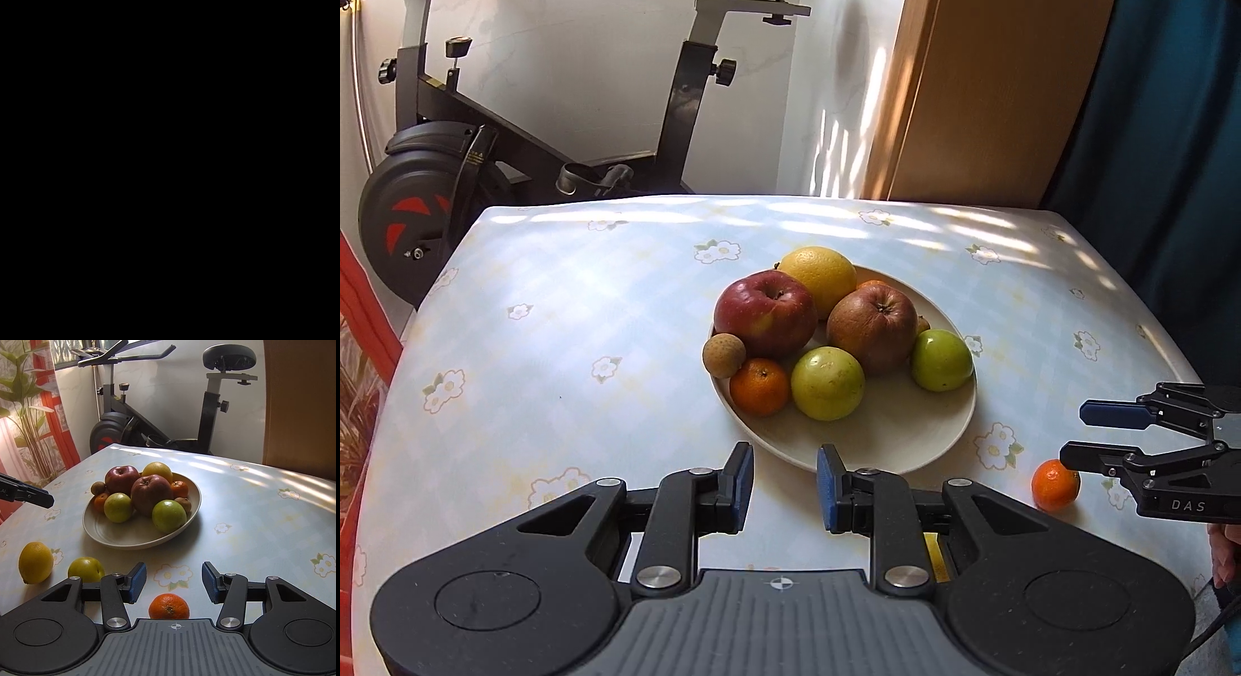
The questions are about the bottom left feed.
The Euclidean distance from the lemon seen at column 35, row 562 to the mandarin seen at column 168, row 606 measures 7.4 inches.
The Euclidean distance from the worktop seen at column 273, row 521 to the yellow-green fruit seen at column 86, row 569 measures 10.6 inches.
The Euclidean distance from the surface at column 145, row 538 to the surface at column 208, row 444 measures 27.0 inches.
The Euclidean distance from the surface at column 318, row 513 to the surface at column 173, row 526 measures 10.1 inches.
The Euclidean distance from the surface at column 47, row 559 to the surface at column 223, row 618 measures 10.2 inches.
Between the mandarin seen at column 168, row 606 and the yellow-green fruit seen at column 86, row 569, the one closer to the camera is the mandarin.
